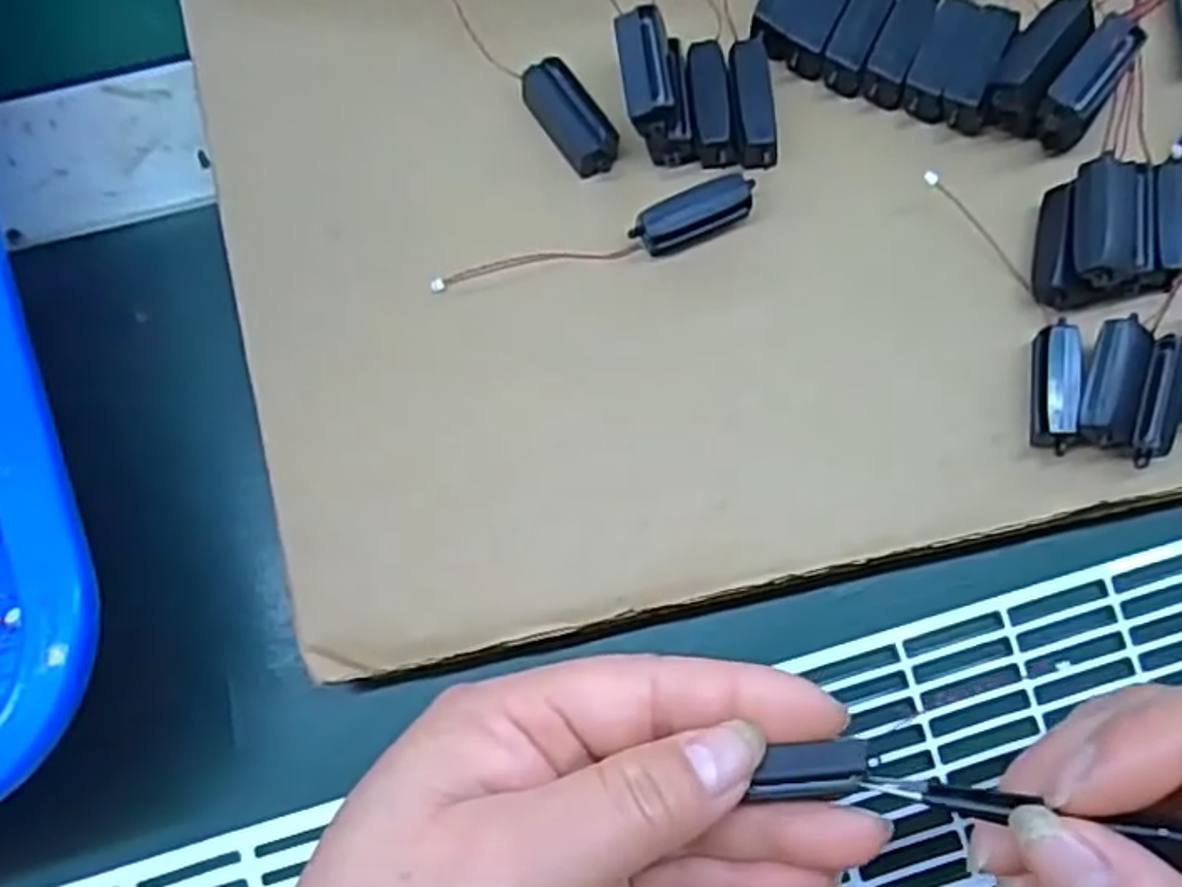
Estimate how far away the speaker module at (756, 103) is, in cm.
23.7
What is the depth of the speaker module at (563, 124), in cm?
24.0
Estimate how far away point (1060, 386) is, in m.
0.229
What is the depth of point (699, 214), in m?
0.231
